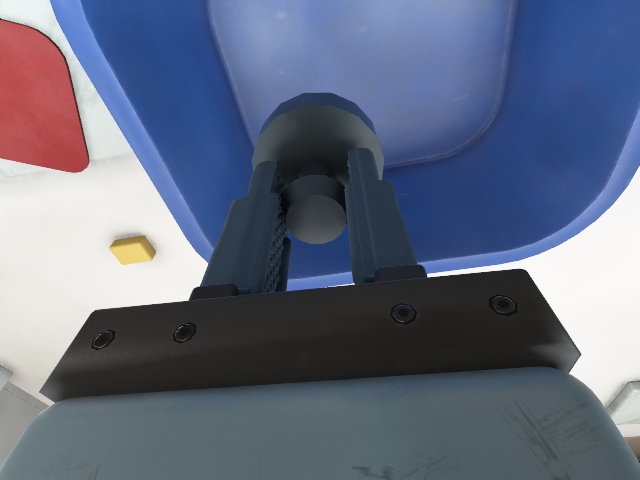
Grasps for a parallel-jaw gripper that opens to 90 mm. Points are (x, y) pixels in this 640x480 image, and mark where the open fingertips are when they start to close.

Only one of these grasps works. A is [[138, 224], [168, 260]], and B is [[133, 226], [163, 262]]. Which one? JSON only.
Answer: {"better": "B", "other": "slips"}

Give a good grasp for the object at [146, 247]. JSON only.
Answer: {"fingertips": [[120, 230], [147, 262]]}

